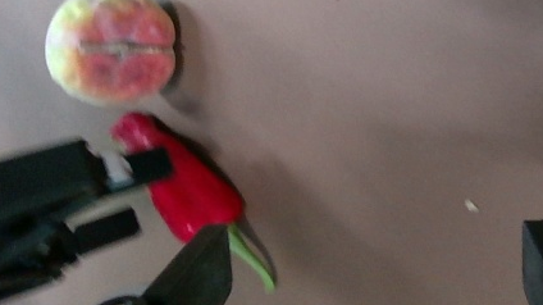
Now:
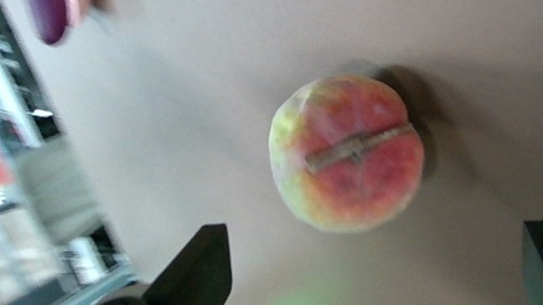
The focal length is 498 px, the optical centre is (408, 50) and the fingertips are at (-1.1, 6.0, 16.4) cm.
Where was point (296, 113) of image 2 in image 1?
[88, 7]
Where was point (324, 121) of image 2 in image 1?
[107, 22]
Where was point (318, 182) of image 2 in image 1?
[82, 61]
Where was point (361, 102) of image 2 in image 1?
[142, 20]
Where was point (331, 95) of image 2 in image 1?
[121, 7]
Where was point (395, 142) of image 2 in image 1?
[154, 58]
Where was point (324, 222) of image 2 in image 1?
[73, 89]
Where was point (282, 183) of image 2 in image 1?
[51, 51]
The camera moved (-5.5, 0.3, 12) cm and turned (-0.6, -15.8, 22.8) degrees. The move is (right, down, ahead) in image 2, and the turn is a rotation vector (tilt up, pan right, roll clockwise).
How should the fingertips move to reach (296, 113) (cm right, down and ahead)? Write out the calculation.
Match in image 1: (88, 7)
Lens distortion: small, but the shift is too small to rely on once the turn is undone
Depth by eye ≈ 23.4 cm
Right of the camera = (x - centre x) * depth / focal length = (296 - 408) * 23.4 / 498 = -5.3 cm
Down from the camera = (y - centre y) * depth / focal length = (113 - 50) * 23.4 / 498 = 3.0 cm
From the fingertips = (right, down, depth) - fingertips = (-5.3, 3.0, 23.4) - (-1.1, 6.0, 16.4) = (-4.2, -3.0, 7.0) cm
Between the fingers? no
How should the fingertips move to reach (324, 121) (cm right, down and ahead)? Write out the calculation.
Match in image 1: (107, 22)
Lens distortion: too large to triangulate
Depth by eye ≈ 23.0 cm
Right of the camera = (x - centre x) * depth / focal length = (324 - 408) * 23.0 / 498 = -3.9 cm
Down from the camera = (y - centre y) * depth / focal length = (121 - 50) * 23.0 / 498 = 3.3 cm
From the fingertips = (right, down, depth) - fingertips = (-3.9, 3.3, 23.0) - (-1.1, 6.0, 16.4) = (-2.8, -2.7, 6.6) cm
Between the fingers? no
